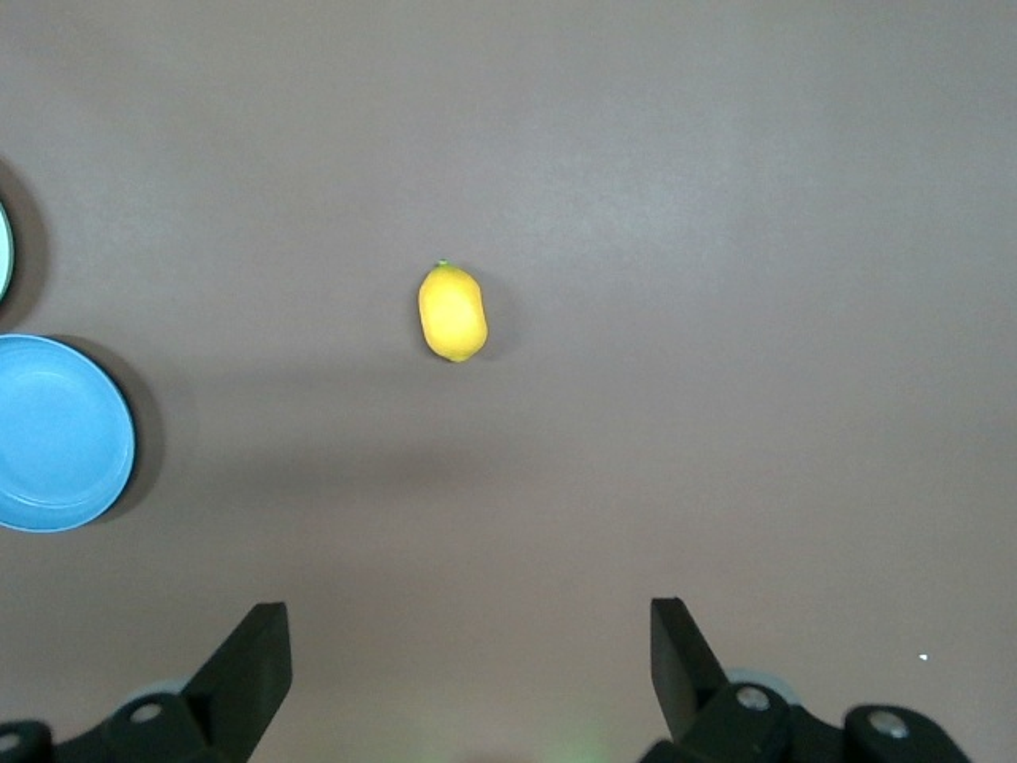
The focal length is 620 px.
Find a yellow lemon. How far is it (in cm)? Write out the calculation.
Location: (453, 321)
Endpoints: (443, 260), (460, 361)
Apparent size = √((460 - 443)² + (361 - 260)²) = 102 px
Actual size ≈ 9.3 cm
Depth = focal length × actual size / apparent size = 620 × 9.3 / 102 = 56.5 cm
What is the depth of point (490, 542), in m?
0.640
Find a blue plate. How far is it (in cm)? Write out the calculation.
Location: (65, 417)
Endpoints: (67, 347), (67, 528)
Apparent size = 528 - 347 = 181 px
Actual size ≈ 18.1 cm
Depth = focal length × actual size / apparent size = 620 × 18.1 / 181 = 62.0 cm
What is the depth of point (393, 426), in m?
0.619
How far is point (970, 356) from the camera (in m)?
0.604
